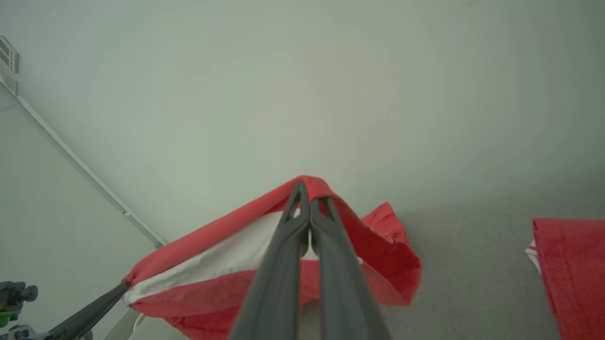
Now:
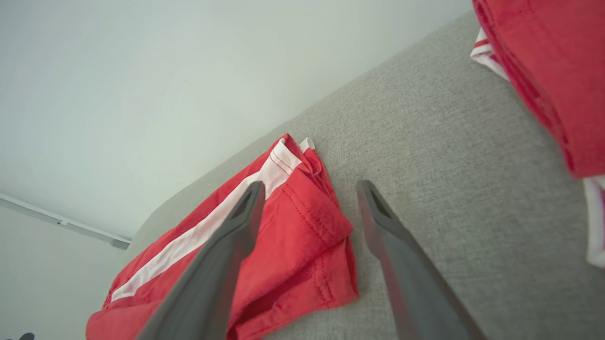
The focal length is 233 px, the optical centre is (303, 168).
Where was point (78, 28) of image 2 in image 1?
[230, 100]
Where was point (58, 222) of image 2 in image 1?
[124, 212]
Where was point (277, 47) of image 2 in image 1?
[367, 154]
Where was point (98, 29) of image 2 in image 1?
[243, 106]
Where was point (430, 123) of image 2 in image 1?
[488, 289]
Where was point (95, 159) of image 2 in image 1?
[186, 179]
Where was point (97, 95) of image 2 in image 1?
[216, 141]
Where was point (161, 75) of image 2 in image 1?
[271, 144]
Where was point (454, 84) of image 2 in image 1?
[510, 265]
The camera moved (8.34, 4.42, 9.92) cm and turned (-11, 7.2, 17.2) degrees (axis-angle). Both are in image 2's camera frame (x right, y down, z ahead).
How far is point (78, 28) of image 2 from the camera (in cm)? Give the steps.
Same point in image 1: (230, 100)
Lens distortion: too large to triangulate
Estimated depth ~ 33.2 cm
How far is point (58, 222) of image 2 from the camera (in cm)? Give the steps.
Same point in image 1: (124, 212)
Lens distortion: too large to triangulate
Estimated depth ~ 82.4 cm
